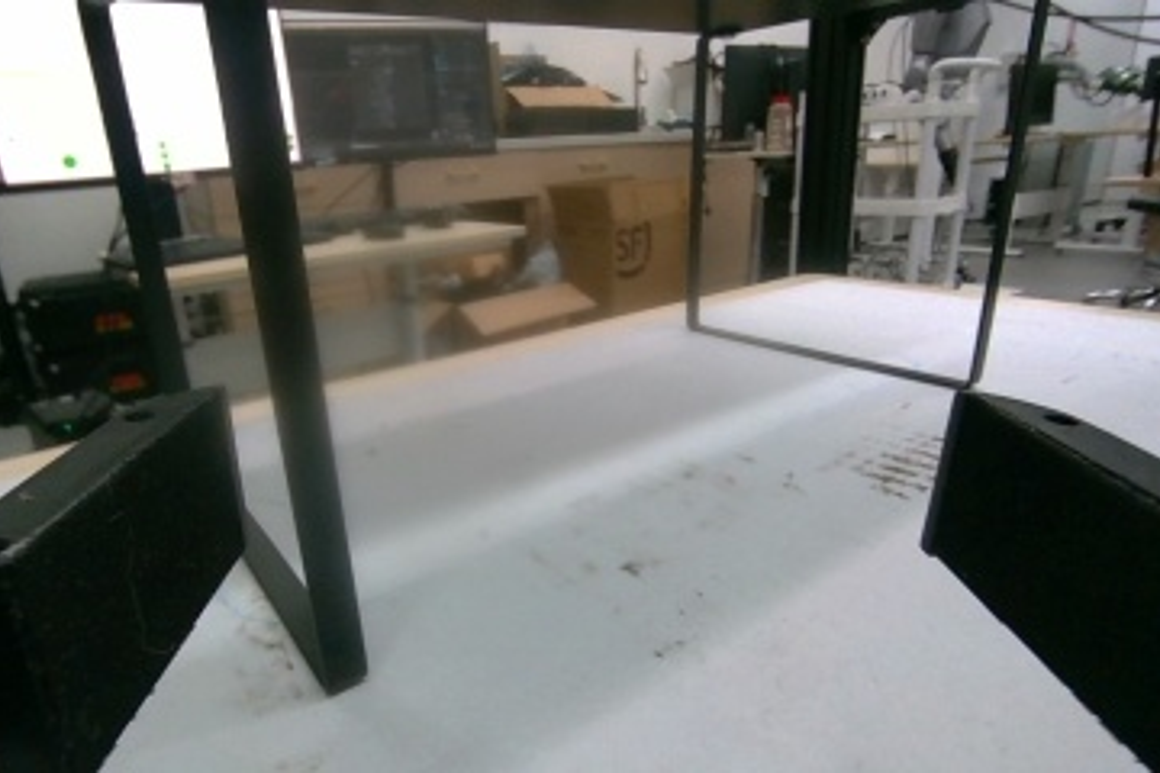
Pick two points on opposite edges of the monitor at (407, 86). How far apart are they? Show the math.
Actual size ≈ 48.7 cm
Edge pixels: (294, 92), (491, 82)
Apparent size = sqrt((491 - 294)^2 + (92 - 82)^2) = 197 px
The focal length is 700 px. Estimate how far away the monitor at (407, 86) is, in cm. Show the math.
Distance from the camera = focal length * actual size / apparent size = 700 * 48.7 / 197 = 173.0 cm
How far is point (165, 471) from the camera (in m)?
0.074
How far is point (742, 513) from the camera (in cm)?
26.8
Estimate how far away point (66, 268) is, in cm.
265.7
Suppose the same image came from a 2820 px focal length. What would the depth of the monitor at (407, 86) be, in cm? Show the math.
Distance from the camera = focal length * actual size / apparent size = 2820 * 48.7 / 197 = 697.1 cm
